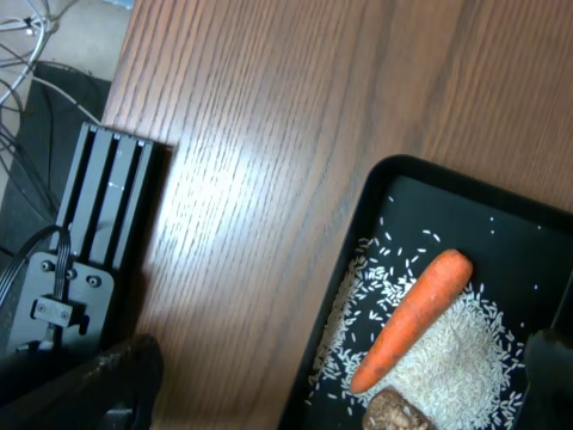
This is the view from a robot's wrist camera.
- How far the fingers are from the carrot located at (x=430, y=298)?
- Approximately 197 millimetres.
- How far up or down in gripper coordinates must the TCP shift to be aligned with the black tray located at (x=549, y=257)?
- Shift 88 millimetres down.
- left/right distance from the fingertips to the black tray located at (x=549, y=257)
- Close to 159 millimetres right.
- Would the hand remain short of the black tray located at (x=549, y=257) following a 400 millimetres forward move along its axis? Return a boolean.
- False
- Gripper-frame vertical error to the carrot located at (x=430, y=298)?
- Shift 105 millimetres down.
